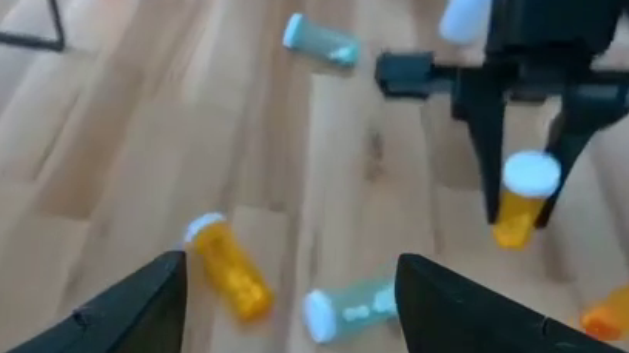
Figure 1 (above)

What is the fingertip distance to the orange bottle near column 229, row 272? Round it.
approx 19 cm
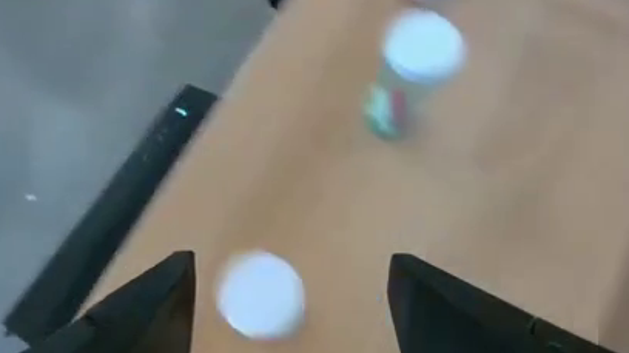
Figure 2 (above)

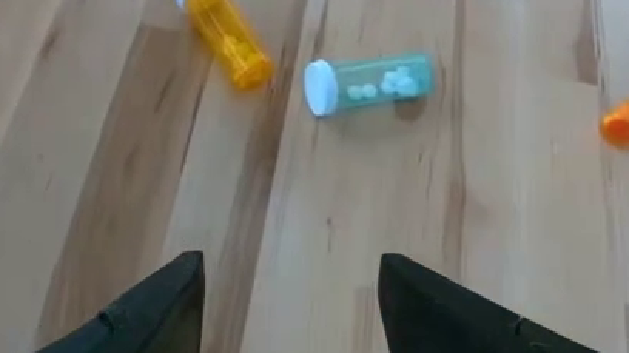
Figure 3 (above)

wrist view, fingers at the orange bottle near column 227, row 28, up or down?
Up.
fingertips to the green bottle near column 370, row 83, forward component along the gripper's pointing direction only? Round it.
Something like 17 cm.
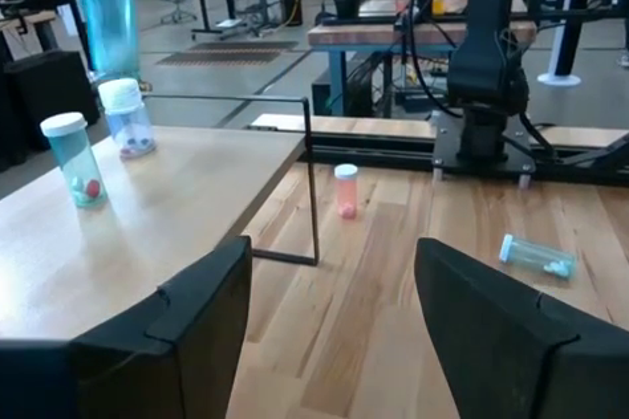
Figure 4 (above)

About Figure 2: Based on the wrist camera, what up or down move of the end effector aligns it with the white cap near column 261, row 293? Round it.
5 cm down in the tool frame.
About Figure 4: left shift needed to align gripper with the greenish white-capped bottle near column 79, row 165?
yep
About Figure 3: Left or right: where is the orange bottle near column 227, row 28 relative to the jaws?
Going by the photo, left.
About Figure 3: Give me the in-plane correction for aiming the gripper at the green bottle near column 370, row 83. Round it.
Just 5 cm to the right and 2 cm up.
